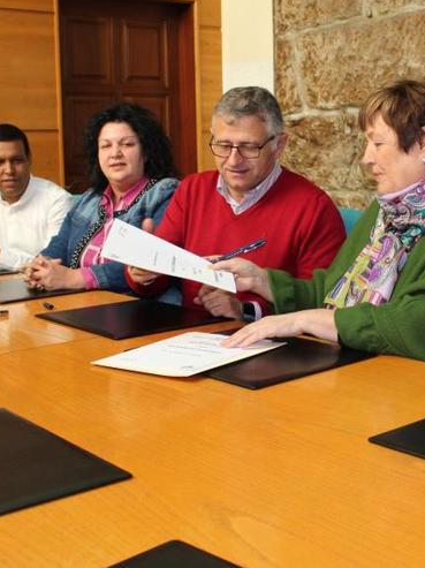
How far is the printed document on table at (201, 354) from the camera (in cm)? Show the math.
Edge pixels: (93, 364), (285, 344)
Physical size ~ 35.6 cm
Size in the image = sqrt((285 - 93)**2 + (364 - 344)**2) = 193 px
Focal length ~ 890 px
Distance = focal length * physical size / size in the image = 890 * 35.6 / 193 = 164.2 cm
